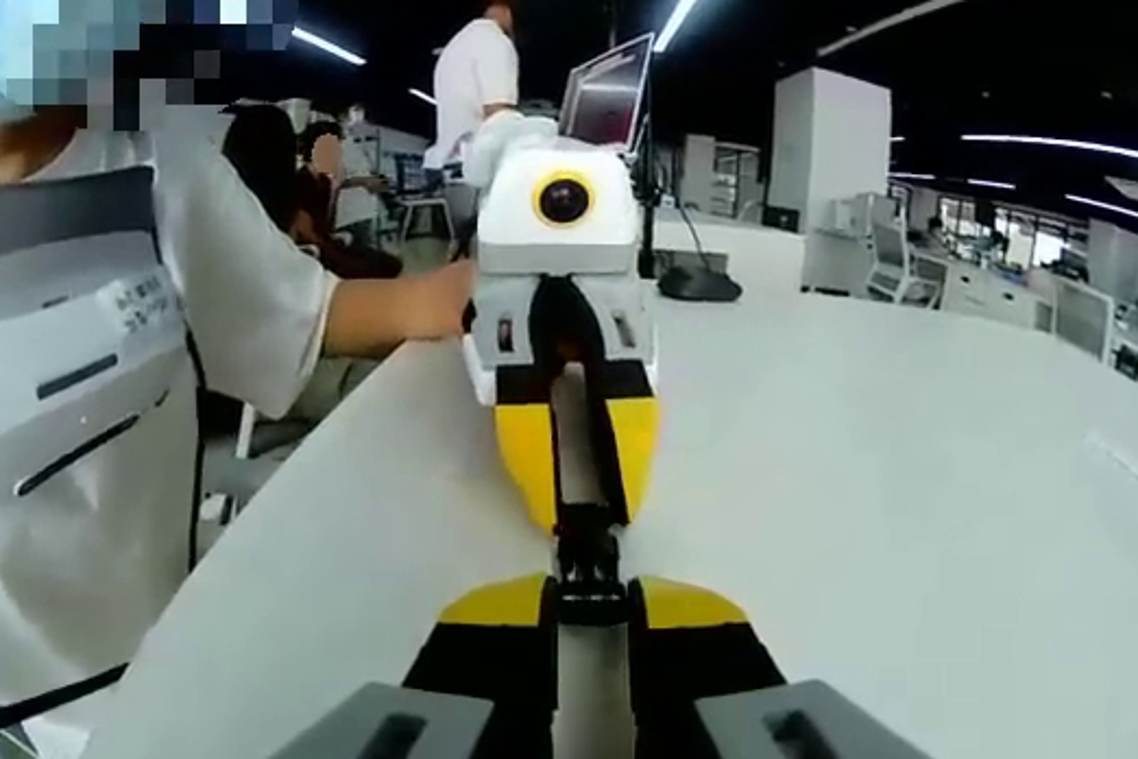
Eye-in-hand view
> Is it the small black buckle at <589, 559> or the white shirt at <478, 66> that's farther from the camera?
The white shirt sits farther back.
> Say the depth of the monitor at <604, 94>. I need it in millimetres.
792 mm or so.
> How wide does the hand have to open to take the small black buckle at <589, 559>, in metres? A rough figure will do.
About 0.02 m, judging by the image.
